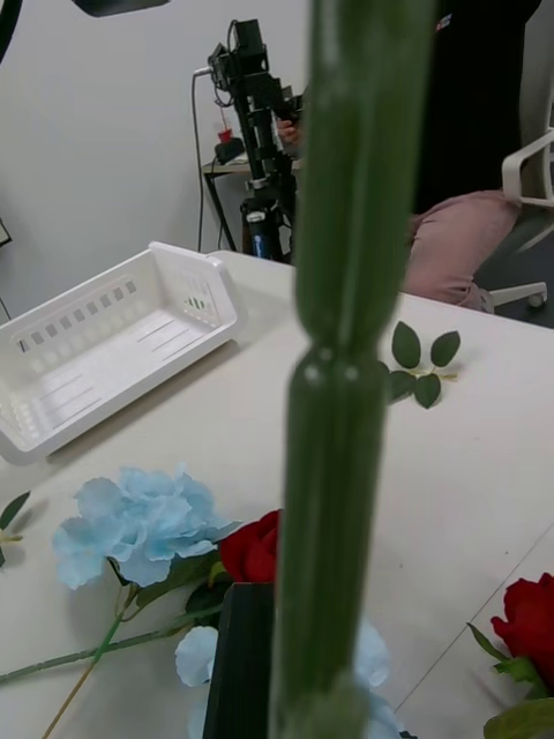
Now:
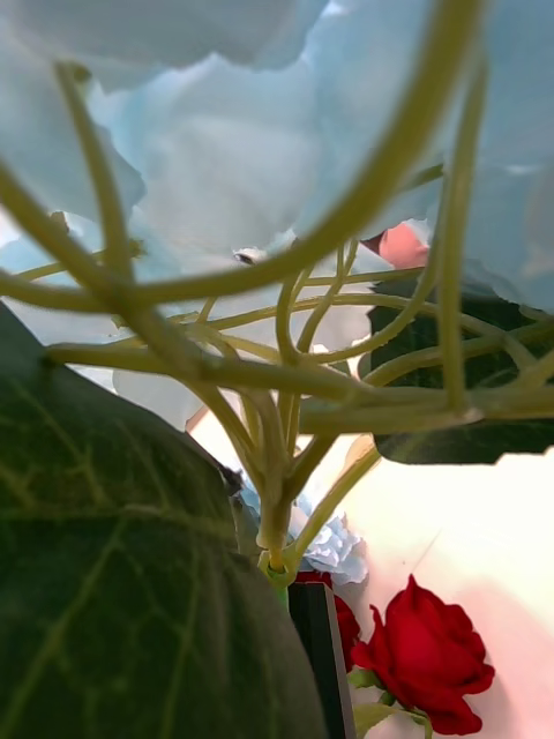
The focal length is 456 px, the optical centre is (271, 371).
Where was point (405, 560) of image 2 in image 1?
[509, 550]
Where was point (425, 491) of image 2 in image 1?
[526, 480]
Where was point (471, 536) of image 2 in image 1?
out of view
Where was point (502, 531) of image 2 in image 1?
out of view
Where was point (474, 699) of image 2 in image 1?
out of view
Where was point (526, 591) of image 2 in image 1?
out of view
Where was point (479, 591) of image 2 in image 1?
out of view
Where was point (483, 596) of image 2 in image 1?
out of view
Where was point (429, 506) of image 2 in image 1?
[534, 496]
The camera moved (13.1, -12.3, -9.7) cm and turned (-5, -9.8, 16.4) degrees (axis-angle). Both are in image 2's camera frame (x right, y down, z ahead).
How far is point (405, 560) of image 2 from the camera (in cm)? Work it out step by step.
Match in image 1: (509, 550)
Lens distortion: small
Without the rotation = (509, 550) rotated by (5, 9.8, -16.4) degrees = (652, 432)
Disparity in x = 652 - 405 = 247 px
Pixels from centre = 652 - 271 = 381 px
Depth = (focal length × move right - pixels from centre × move ahead) / disparity = (456 × 13.1 - 381 × (-9.7)) / 247 = (5973.6 - (-3695.7)) / 247 = 9669.3 / 247 = 39.1 cm
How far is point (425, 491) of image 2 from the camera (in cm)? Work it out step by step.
Match in image 1: (526, 480)
Lens distortion: small
Without the rotation = (526, 480) rotated by (5, 9.8, -16.4) degrees = (654, 354)
Disparity in x = 654 - 425 = 229 px
Pixels from centre = 654 - 271 = 383 px
Depth = (focal length × move right - pixels from centre × move ahead) / disparity = (456 × 13.1 - 383 × (-9.7)) / 229 = (5973.6 - (-3715.1)) / 229 = 9688.7 / 229 = 42.3 cm
